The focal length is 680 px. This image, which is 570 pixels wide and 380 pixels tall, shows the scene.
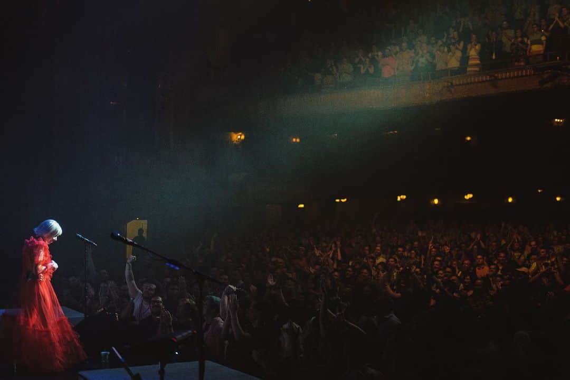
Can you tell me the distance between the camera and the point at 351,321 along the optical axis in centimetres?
714

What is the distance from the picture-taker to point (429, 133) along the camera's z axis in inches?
756

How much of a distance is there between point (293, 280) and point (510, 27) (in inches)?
364

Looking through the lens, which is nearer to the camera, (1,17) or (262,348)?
(262,348)

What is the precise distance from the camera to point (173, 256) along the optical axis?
15578mm

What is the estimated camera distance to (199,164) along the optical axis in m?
18.1

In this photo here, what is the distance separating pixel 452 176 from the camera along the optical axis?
19.2m

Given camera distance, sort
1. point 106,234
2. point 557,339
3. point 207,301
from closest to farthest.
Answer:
point 557,339
point 207,301
point 106,234

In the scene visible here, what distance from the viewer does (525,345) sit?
5.88 metres

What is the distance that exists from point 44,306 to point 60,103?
7.37m

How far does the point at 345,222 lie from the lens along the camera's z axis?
19906 mm

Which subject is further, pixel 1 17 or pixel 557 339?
pixel 1 17

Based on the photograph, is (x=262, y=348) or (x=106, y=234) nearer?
(x=262, y=348)

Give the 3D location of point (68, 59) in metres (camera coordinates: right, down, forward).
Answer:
(-4.38, -2.62, 13.70)

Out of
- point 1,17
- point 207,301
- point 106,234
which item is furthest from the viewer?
point 106,234

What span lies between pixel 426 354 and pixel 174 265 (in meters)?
2.78

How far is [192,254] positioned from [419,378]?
31.3 ft

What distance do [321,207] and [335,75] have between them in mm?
6551

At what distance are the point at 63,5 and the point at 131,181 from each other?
3.98 metres

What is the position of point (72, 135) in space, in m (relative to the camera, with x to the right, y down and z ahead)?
(-4.31, -1.10, 13.73)

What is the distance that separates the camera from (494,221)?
19969 mm

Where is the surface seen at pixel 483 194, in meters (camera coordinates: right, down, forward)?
(6.04, 0.13, 20.66)

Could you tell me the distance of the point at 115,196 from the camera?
14.8 m
